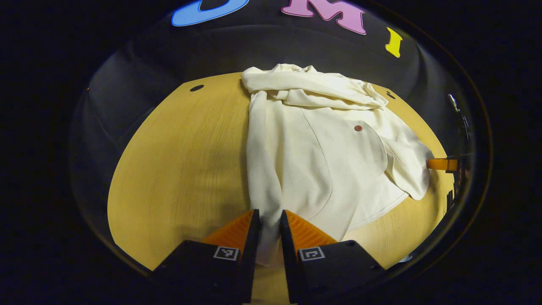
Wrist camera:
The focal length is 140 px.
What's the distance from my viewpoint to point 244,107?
11.1 inches
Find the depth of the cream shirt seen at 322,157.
7.4 inches
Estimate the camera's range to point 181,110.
11.8 inches
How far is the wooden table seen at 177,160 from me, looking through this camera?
7.9 inches
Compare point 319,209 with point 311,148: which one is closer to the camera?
Point 319,209
